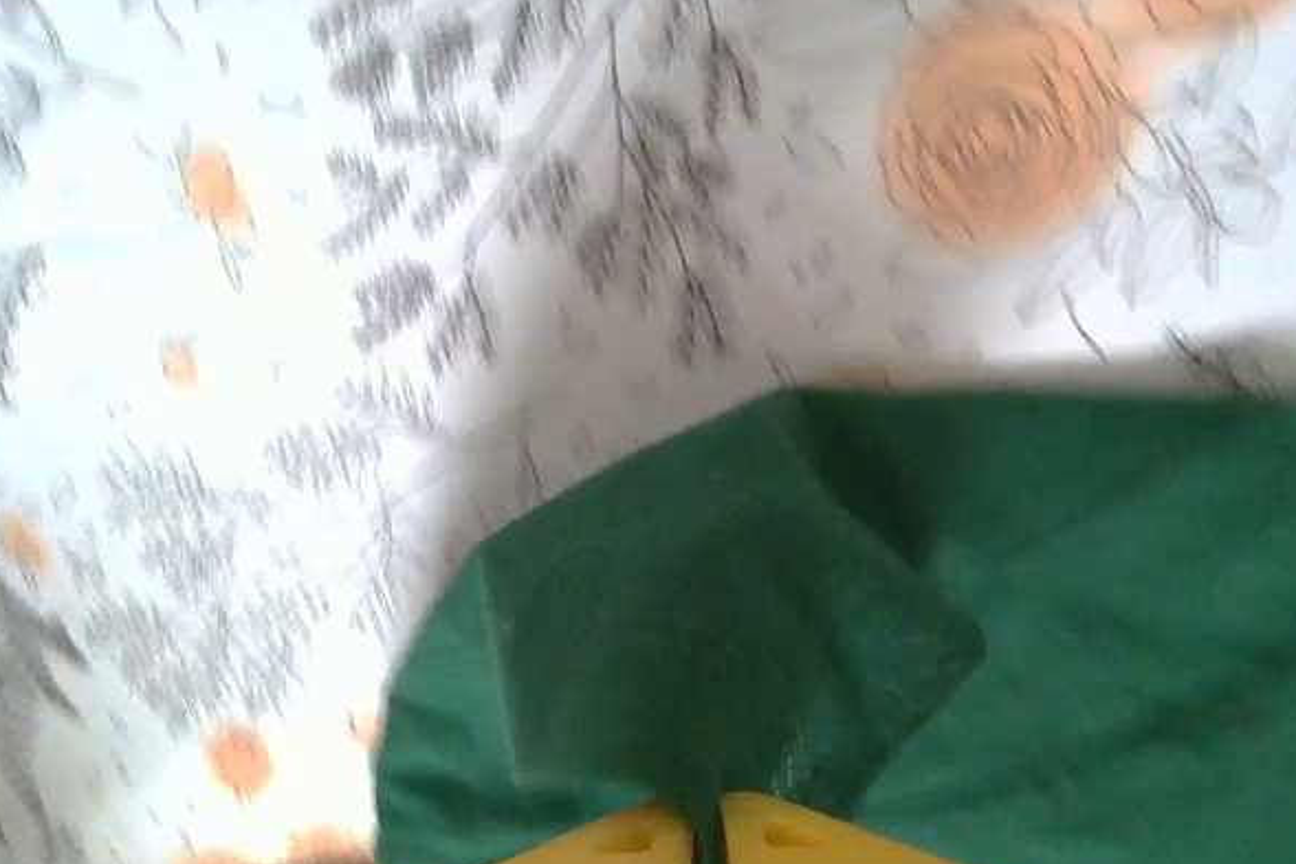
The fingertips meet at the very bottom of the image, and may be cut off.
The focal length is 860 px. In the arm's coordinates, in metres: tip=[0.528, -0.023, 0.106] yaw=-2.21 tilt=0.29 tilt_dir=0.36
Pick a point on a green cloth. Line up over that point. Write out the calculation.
Green cloth: at (1147, 676)
Spot straight below the gripper: (805, 562)
Offset right in the image ≈ 0.065 m
Offset up in the image ≈ -0.017 m
Image right, in the arm's axes = (cos(yaw), sin(yaw)) = (cos(-2.21), sin(-2.21)) = (-0.597, -0.803)
Image up, in the arm's axes = (-sin(yaw), cos(yaw)) = (0.803, -0.597)
Move = offset right * image right + offset up * image up = 0.065 * (-0.597, -0.803) + (-0.017) * (0.803, -0.597) = (-0.052, -0.042) m
New position = tip + move = (0.528, -0.023) + (-0.052, -0.042) = (0.476, -0.065) m
Distance to move = sqrt((-0.052)^2 + (-0.042)^2) = 0.067 m
Already lined up (within 0.02 m)? 0.067 >= 0.02, so no
